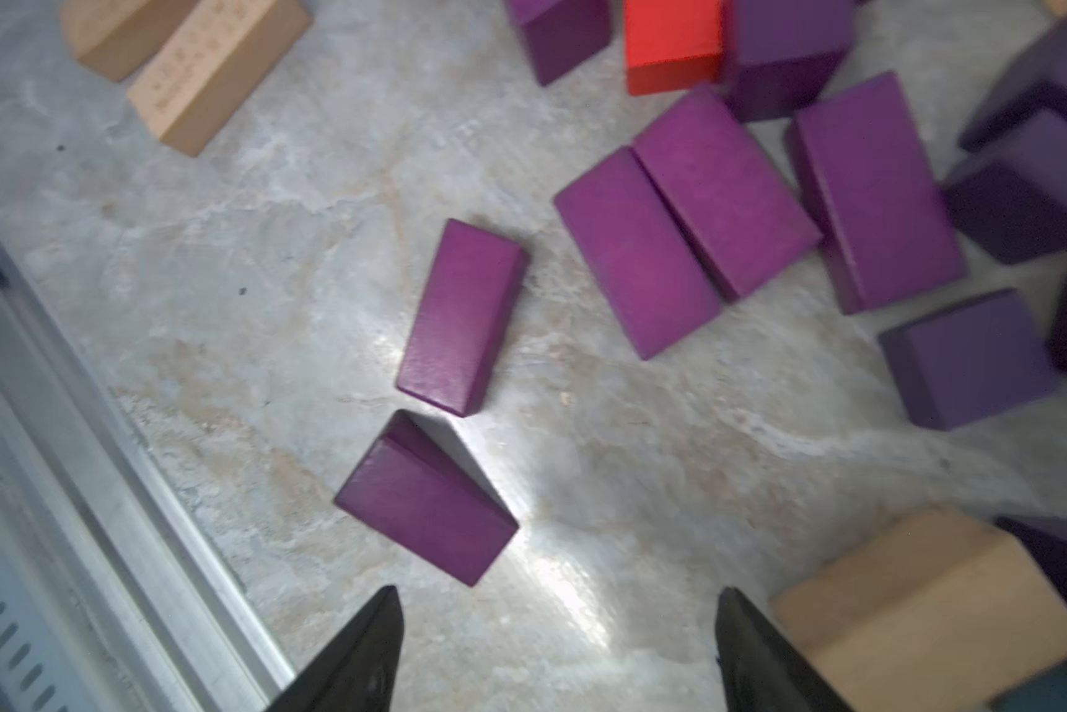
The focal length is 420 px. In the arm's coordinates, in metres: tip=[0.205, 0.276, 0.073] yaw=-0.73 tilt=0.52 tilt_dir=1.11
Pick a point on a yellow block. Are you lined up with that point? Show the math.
Yellow block: pixel (935, 618)
Going straight down, the gripper lands at: (595, 521)
Offset right in the image ≈ 0.099 m
Offset up in the image ≈ -0.012 m
Image right, in the arm's axes = (cos(yaw), sin(yaw)) = (cos(-0.73), sin(-0.73)) = (0.745, -0.667)
Image up, in the arm's axes = (-sin(yaw), cos(yaw)) = (0.667, 0.745)
Move = offset right · image right + offset up · image up = 0.099 · (0.745, -0.667) + (-0.012) · (0.667, 0.745) = (0.066, -0.075) m
Goal = tip + move = (0.205, 0.276) + (0.066, -0.075) = (0.271, 0.201) m
Distance to move = √(0.066² + (-0.075)²) = 0.100 m
Lined up (within 0.02 m)? 0.100 ≥ 0.02, so no
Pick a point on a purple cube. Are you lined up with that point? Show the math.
Purple cube: pixel (750, 228)
Going straight down, the gripper lands at: (595, 521)
Offset right in the image ≈ 0.051 m
Offset up in the image ≈ 0.096 m
Image right, in the arm's axes = (cos(yaw), sin(yaw)) = (cos(-0.73), sin(-0.73)) = (0.745, -0.667)
Image up, in the arm's axes = (-sin(yaw), cos(yaw)) = (0.667, 0.745)
Move = offset right · image right + offset up · image up = 0.051 · (0.745, -0.667) + 0.096 · (0.667, 0.745) = (0.102, 0.038) m
Goal = tip + move = (0.205, 0.276) + (0.102, 0.038) = (0.307, 0.314) m
Distance to move = √(0.102² + 0.038²) = 0.109 m
Lined up (within 0.02 m)? 0.109 ≥ 0.02, so no
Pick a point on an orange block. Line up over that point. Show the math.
Orange block: pixel (671, 29)
Going straight down, the gripper lands at: (595, 521)
Offset right in the image ≈ 0.027 m
Offset up in the image ≈ 0.157 m
Image right, in the arm's axes = (cos(yaw), sin(yaw)) = (cos(-0.73), sin(-0.73)) = (0.745, -0.667)
Image up, in the arm's axes = (-sin(yaw), cos(yaw)) = (0.667, 0.745)
Move = offset right · image right + offset up · image up = 0.027 · (0.745, -0.667) + 0.157 · (0.667, 0.745) = (0.125, 0.099) m
Goal = tip + move = (0.205, 0.276) + (0.125, 0.099) = (0.330, 0.375) m
Distance to move = √(0.125² + 0.099²) = 0.159 m
Lined up before the move (within 0.02 m)? 0.159 ≥ 0.02, so no
